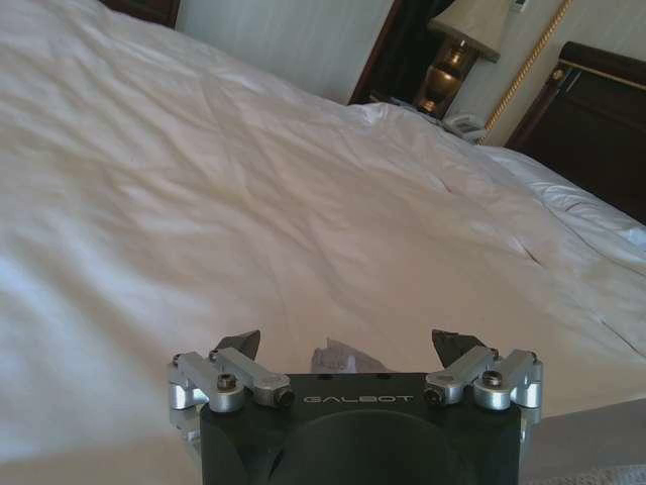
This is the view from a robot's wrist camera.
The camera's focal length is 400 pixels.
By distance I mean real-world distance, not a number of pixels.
What is the Euclidean distance between the spot at pixel 418,352 and the spot at pixel 24,350? A rough figure will do. Answer in a sentence.
Answer: Measured in 3D, the distance from the spot at pixel 418,352 to the spot at pixel 24,350 is 0.32 metres.
does the camera sit more than 4 metres from the spot at pixel 613,17
Answer: No
Ranking the spot at pixel 407,24 and the spot at pixel 302,345 by distance from the camera, which comes out farther? Answer in a sentence.
Answer: Seen from the camera, of the spot at pixel 407,24 and the spot at pixel 302,345 the further one is the spot at pixel 407,24.
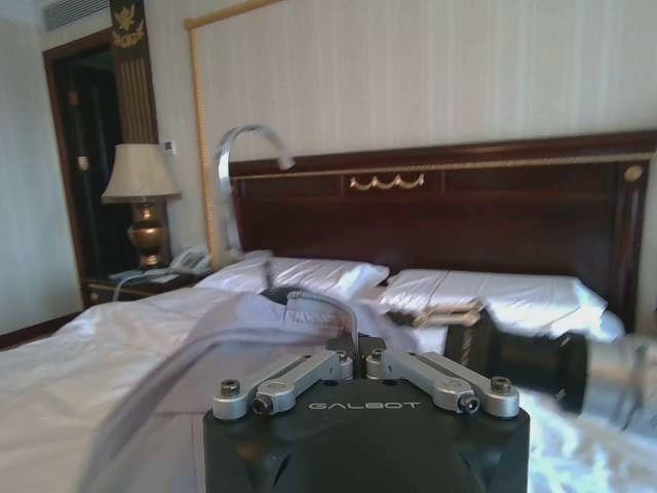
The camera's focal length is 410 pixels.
What is the Euclidean distance between the spot at pixel 387,146 and the spot at pixel 280,178? A rough figure will do. Answer in a sentence.
Answer: Measured in 3D, the distance from the spot at pixel 387,146 to the spot at pixel 280,178 is 0.59 metres.
does the camera sit more than 0.99 metres from the spot at pixel 280,178
Answer: Yes
Ranking the spot at pixel 613,182 and the spot at pixel 368,241 by distance from the camera, which comes out farther? Answer in a sentence.
Answer: Seen from the camera, of the spot at pixel 613,182 and the spot at pixel 368,241 the further one is the spot at pixel 368,241.
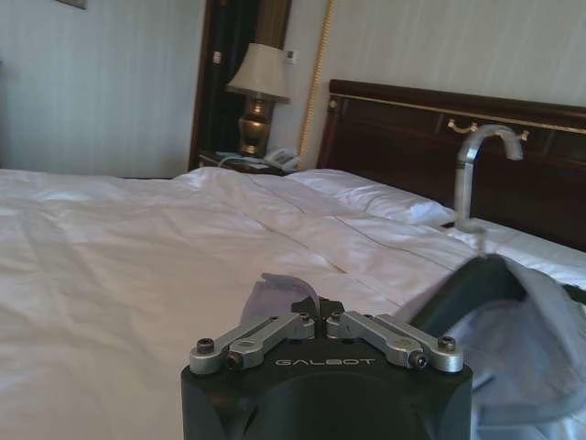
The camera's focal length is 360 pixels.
What is the Euclidean distance between the spot at pixel 435,110 and the spot at pixel 125,171? A rough figure will do. Answer in a sentence.
Answer: Measured in 3D, the distance from the spot at pixel 435,110 to the spot at pixel 125,171 is 2.76 metres.
does the camera sit more than 3 metres from the spot at pixel 555,197
Answer: No
Ranking the spot at pixel 31,136 and the spot at pixel 113,423 by distance from the camera, which comes out farther? Answer in a sentence.
Answer: Seen from the camera, of the spot at pixel 31,136 and the spot at pixel 113,423 the further one is the spot at pixel 31,136.
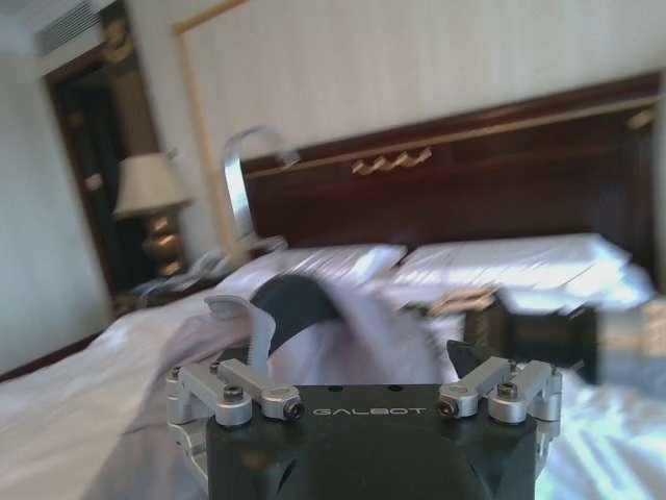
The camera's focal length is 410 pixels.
What is the Euclidean distance between the spot at pixel 194,111 and the spot at pixel 463,106? A rough figure will do. Answer in a sentence.
Answer: Measured in 3D, the distance from the spot at pixel 194,111 to the spot at pixel 463,106 is 1.57 metres.
does the camera sit more than 4.6 metres from the spot at pixel 90,54
Answer: No
Ranking the spot at pixel 194,111 and the spot at pixel 405,222 by distance from the camera, which comes out farther? Answer in a sentence.
Answer: Seen from the camera, of the spot at pixel 194,111 and the spot at pixel 405,222 the further one is the spot at pixel 194,111.
